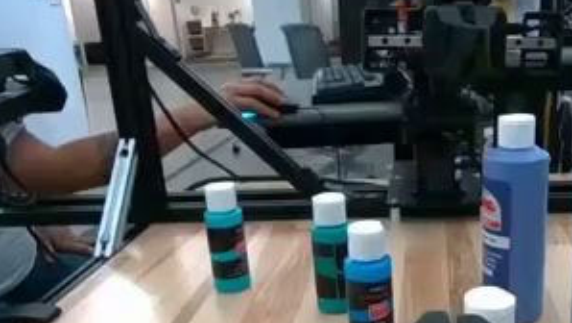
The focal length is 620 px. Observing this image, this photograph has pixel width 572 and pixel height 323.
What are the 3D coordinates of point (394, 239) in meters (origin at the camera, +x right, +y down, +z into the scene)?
(0.120, 0.085, 0.674)

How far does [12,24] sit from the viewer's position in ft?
11.553

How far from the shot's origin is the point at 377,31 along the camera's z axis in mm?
631

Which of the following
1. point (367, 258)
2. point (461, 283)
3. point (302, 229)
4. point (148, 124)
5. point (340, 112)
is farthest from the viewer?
point (340, 112)

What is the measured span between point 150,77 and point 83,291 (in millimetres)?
300

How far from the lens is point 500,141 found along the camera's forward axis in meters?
0.447

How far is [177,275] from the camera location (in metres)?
0.644

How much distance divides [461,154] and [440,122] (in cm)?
7.2

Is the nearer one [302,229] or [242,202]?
[302,229]

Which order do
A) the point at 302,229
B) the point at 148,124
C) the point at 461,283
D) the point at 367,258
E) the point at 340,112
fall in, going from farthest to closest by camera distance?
1. the point at 340,112
2. the point at 148,124
3. the point at 302,229
4. the point at 461,283
5. the point at 367,258

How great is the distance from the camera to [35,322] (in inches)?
22.48

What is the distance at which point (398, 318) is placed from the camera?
50.1cm

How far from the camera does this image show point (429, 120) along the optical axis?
714mm

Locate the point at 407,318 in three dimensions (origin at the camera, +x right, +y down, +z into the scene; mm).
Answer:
(101, 129, 499)

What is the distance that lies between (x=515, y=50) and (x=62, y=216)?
1.955ft

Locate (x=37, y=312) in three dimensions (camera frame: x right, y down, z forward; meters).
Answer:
(-0.216, 0.135, 0.583)

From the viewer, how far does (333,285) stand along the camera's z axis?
1.707 ft

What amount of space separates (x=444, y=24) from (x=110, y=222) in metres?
0.435

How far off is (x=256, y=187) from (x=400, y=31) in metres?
0.318

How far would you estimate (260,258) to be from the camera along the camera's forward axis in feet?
2.186

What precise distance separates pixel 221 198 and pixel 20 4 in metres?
3.329

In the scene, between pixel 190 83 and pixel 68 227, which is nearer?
pixel 190 83
